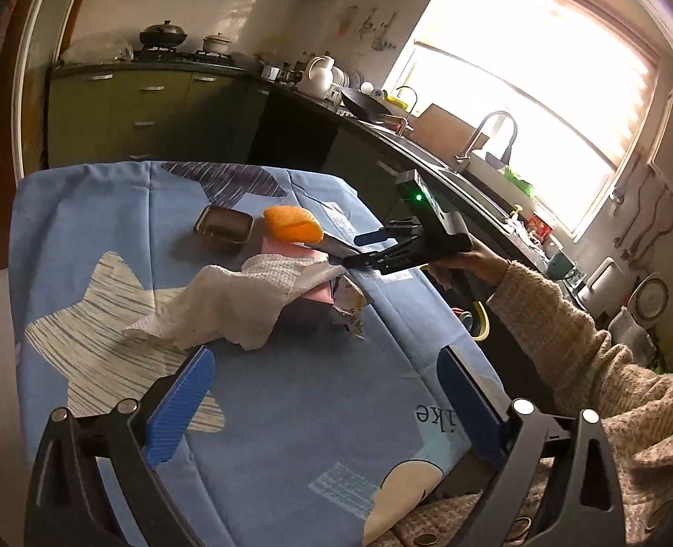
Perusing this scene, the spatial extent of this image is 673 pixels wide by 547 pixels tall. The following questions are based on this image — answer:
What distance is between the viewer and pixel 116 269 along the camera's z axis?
234 mm

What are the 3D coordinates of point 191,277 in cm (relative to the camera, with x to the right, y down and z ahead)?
(-16.1, 0.4, 28.0)

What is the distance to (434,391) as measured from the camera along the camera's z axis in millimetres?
311

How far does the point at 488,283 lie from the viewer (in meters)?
0.359

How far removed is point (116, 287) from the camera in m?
0.221

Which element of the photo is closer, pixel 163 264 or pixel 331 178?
pixel 163 264

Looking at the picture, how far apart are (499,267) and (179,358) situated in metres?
0.403

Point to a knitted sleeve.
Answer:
(566, 338)

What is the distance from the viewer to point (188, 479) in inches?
5.59

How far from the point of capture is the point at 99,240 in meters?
0.244

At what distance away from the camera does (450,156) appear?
1270mm

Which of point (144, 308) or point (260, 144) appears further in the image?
point (260, 144)

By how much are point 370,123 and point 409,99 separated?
19.44 inches

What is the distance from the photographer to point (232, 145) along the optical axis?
1.671m

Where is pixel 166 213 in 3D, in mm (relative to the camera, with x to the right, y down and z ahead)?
(-237, -85, 330)

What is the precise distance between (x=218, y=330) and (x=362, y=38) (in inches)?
81.25

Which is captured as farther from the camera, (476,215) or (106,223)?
(476,215)

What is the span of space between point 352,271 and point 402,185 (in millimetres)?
153
